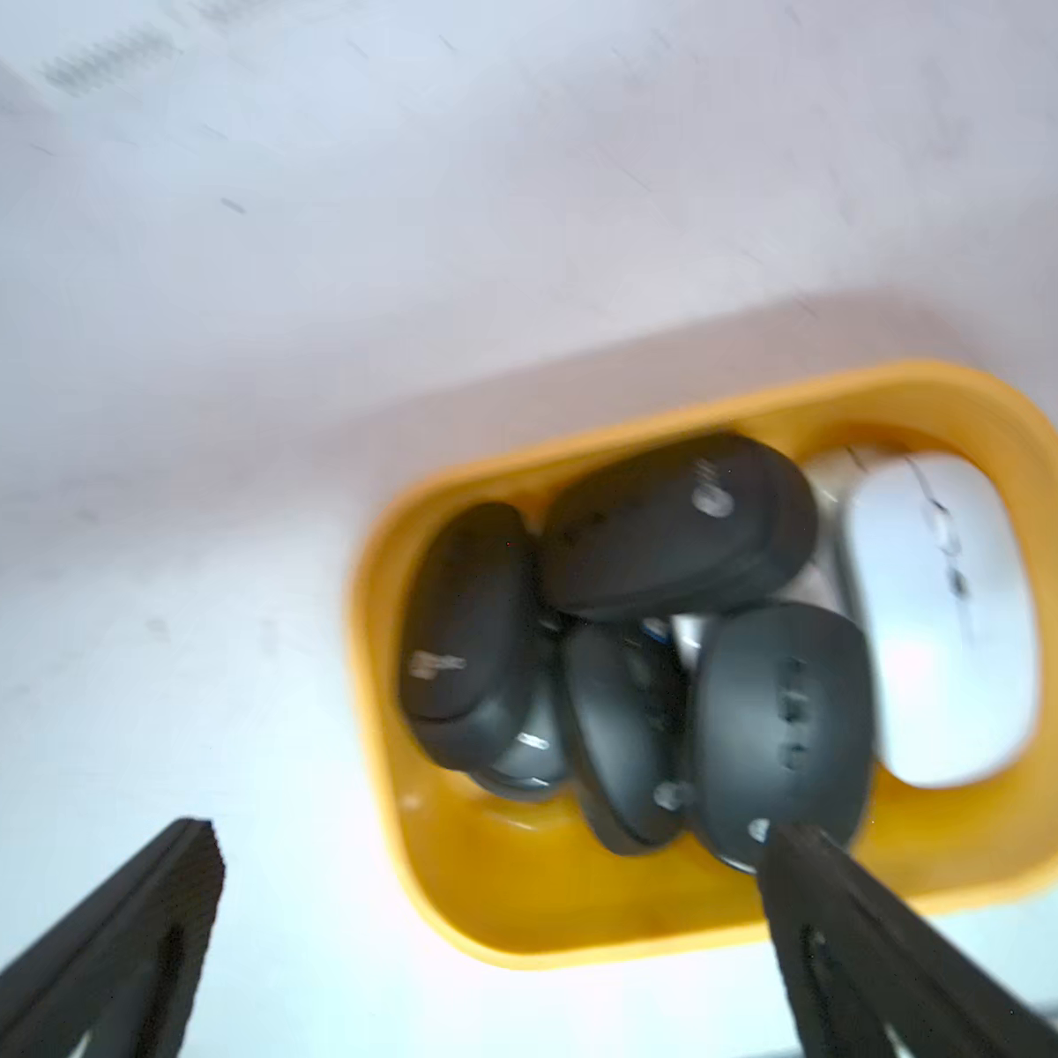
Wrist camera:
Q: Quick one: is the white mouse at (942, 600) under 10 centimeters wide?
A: Yes
